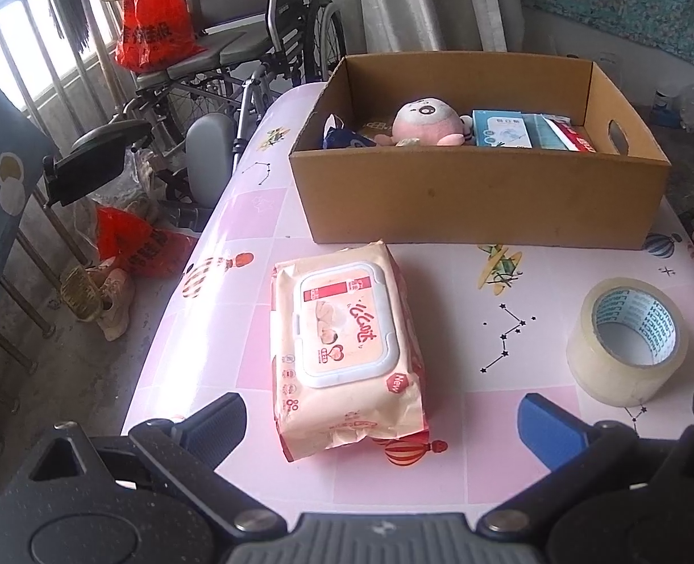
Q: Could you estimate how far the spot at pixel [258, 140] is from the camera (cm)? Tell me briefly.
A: Somewhere near 67.4 centimetres.
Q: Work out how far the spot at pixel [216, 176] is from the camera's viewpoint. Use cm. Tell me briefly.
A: Depth: 93.1 centimetres.
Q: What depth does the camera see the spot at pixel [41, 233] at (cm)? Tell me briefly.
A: Maybe 119.7 centimetres.
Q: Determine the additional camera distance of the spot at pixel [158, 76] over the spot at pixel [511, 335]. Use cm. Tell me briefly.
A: 69.0 centimetres, approximately.
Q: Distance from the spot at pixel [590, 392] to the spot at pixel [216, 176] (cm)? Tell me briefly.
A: Just about 87.5 centimetres.
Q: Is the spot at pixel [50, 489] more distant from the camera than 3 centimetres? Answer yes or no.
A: yes
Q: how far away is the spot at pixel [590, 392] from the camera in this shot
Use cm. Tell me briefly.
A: It's roughly 29.6 centimetres from the lens.
